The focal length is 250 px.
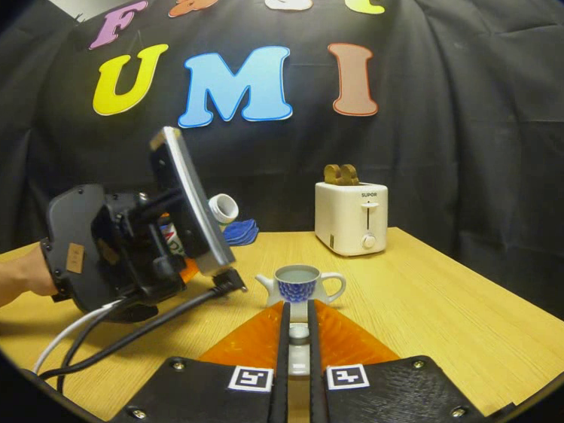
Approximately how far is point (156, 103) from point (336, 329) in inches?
33.12

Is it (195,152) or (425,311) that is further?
(195,152)

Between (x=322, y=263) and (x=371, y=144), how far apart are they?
0.474 metres

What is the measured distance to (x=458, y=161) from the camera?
1.817 ft

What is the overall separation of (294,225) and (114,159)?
663mm

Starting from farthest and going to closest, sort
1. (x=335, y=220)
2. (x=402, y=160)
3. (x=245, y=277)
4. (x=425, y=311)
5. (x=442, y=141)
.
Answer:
(x=402, y=160) > (x=442, y=141) > (x=335, y=220) > (x=245, y=277) > (x=425, y=311)

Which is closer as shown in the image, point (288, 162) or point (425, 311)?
point (425, 311)

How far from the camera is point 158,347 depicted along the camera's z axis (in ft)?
0.629

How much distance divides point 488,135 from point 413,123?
26.6 cm

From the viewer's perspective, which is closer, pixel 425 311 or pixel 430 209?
pixel 425 311

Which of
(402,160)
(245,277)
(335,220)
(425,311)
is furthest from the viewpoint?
(402,160)

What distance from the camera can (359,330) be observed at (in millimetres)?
103

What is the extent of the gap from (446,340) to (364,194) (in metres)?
0.349

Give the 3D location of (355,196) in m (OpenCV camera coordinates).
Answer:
(0.146, -0.032, 0.463)

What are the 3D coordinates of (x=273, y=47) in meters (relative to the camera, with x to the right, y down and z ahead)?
(-0.035, -0.624, 0.633)

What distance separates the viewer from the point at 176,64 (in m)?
0.628

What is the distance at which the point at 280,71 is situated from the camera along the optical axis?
646 mm

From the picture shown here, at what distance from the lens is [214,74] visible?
63.8 cm

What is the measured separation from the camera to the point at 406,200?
2.284 ft

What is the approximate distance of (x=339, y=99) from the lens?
26.28 inches

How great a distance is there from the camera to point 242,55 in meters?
0.635

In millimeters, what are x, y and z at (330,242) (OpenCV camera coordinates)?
(107, 79, 517)

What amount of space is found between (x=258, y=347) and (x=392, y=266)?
39.3 cm
